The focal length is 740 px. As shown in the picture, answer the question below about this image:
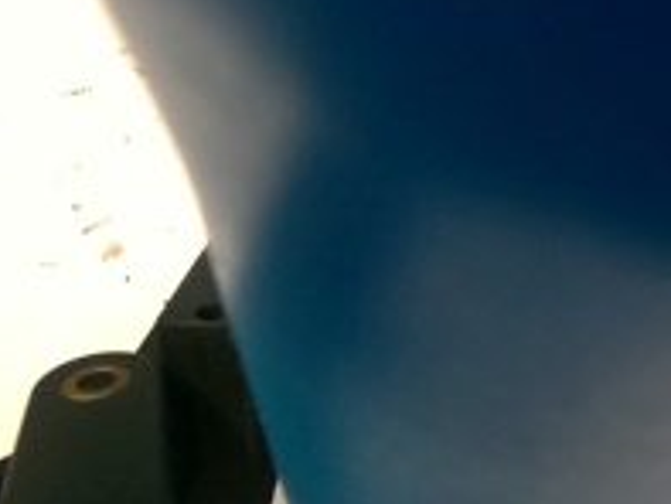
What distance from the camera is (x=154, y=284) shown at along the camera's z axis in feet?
0.625

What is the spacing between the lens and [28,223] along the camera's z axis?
0.669 ft

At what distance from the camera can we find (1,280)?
0.194m

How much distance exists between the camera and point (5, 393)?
6.96 inches

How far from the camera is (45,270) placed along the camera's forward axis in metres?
0.195

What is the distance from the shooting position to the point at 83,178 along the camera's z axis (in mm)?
212

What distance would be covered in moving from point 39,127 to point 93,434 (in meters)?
0.178

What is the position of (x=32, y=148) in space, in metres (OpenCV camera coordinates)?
(-0.086, -0.030, 0.219)

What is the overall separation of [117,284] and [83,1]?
120 millimetres

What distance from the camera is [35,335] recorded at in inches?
7.27

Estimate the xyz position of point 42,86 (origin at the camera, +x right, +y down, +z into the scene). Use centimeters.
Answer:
(-8.9, -5.1, 23.4)

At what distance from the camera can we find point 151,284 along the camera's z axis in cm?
19.1

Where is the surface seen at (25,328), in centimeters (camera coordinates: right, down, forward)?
(-7.3, 1.8, 18.6)

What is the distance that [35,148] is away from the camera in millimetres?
219
